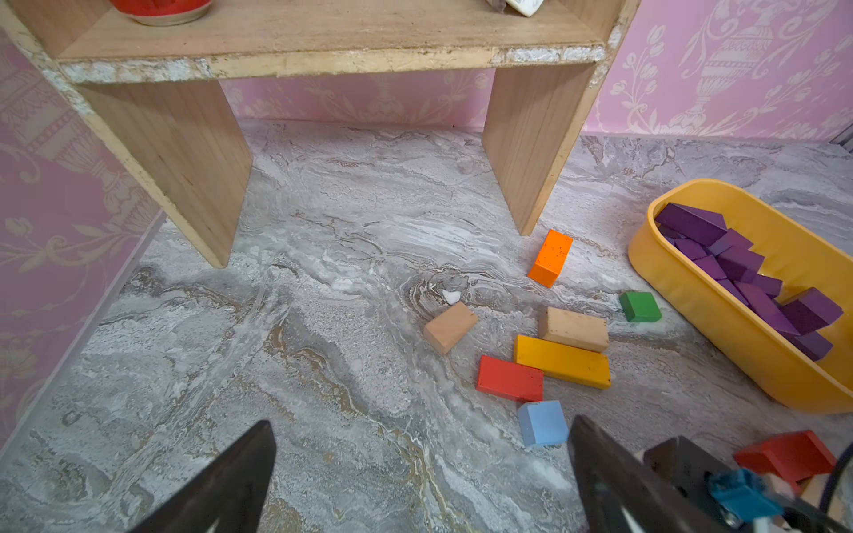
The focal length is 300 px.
Query: Which way, right or left, should the view swing so the shot moves off the red block at pixel x=508, y=380 and onto the dark purple brick at pixel x=759, y=300?
Result: right
Query: Counting pixel columns from the left edge, does the dark purple brick at pixel x=759, y=300 come after the middle column?
Result: yes
